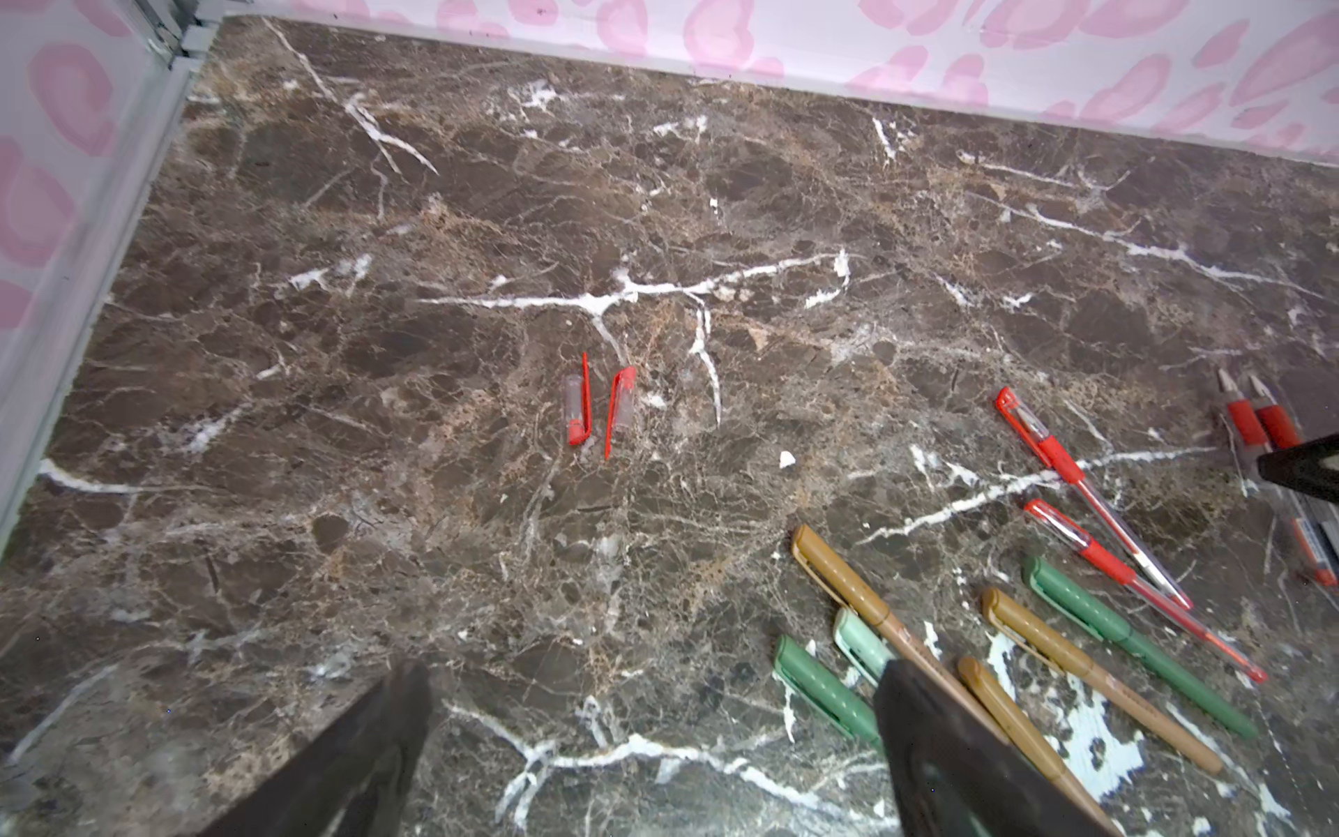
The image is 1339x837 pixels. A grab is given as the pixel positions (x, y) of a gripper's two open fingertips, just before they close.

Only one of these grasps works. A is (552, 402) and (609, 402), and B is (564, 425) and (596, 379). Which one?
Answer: A

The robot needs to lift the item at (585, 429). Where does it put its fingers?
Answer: [[527, 409], [633, 401]]

